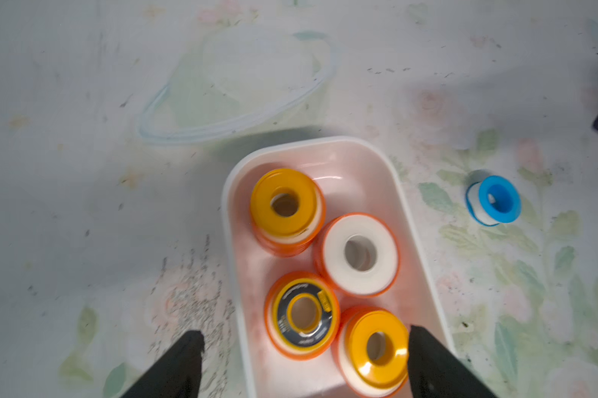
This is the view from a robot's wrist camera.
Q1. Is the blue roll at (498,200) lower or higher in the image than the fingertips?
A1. higher

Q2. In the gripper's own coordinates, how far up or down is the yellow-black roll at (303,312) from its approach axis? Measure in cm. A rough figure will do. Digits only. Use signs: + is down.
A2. 11

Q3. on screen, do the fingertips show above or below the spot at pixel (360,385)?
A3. above

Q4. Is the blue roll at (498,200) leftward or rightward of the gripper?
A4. right

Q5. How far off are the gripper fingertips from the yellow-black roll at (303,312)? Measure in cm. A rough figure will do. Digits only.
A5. 15

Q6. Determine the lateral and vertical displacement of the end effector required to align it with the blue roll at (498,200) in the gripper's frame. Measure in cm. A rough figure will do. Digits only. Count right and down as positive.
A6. [24, 7]

